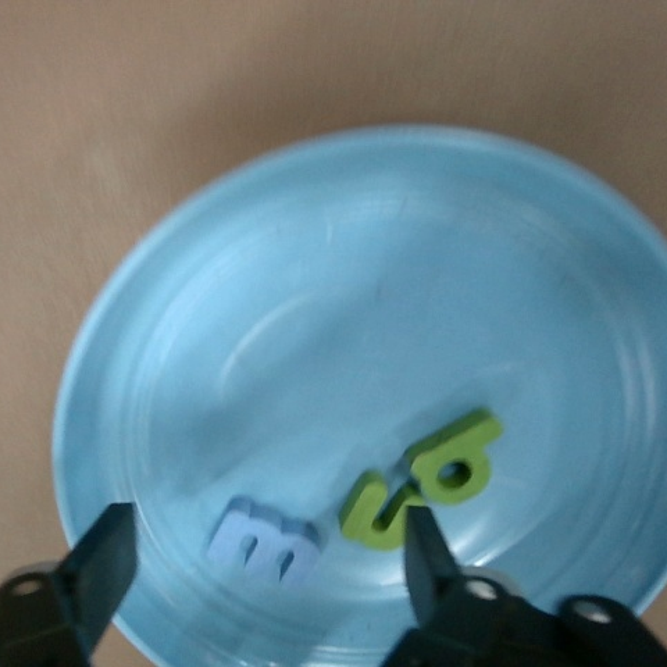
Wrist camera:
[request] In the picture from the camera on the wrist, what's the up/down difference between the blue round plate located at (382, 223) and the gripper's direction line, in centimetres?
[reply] You need 9.7 cm up.
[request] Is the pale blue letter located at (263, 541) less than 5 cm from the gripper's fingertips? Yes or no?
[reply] yes
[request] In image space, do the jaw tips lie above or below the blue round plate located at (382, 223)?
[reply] The jaw tips appear below the blue round plate located at (382, 223) in the 2D image.
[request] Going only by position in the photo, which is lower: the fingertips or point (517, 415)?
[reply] The fingertips are lower in the photo.
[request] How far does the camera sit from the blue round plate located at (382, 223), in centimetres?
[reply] Approximately 15.8 cm.
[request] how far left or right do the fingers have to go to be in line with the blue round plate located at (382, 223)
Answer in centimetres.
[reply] About 3.4 cm right.
